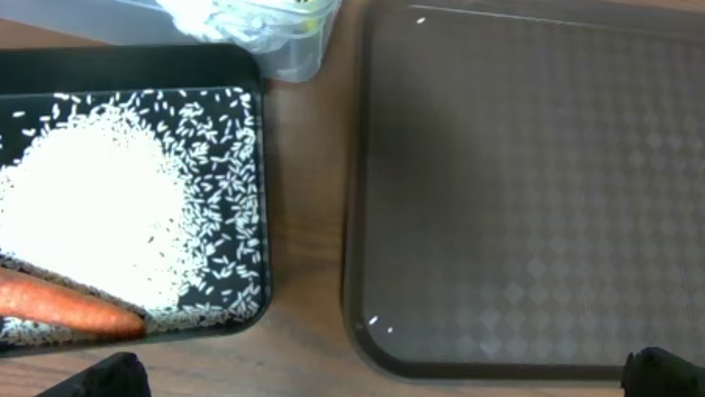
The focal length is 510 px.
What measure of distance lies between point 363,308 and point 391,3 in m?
0.239

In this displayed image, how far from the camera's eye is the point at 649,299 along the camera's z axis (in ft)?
1.128

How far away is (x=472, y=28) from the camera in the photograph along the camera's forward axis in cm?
40.2

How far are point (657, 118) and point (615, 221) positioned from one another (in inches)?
3.92

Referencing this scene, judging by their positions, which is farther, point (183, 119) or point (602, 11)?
point (602, 11)

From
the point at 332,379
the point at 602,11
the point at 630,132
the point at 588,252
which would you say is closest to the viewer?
the point at 332,379

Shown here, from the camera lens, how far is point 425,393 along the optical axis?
0.319 m

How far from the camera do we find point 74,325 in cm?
30.5

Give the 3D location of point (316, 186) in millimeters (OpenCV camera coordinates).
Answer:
(-24, -8, 356)

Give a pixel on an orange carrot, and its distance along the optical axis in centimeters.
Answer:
(21, 296), 30.0 centimeters

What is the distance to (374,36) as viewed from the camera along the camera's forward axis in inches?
15.51

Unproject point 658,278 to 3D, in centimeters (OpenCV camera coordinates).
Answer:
(22.0, 5.8, 34.9)

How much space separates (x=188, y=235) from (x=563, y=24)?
1.103 ft

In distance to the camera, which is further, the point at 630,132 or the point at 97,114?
the point at 630,132

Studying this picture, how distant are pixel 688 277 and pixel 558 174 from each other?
11.8 centimetres

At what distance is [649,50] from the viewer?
0.408m

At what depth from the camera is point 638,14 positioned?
16.44 inches

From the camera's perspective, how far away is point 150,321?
0.319m
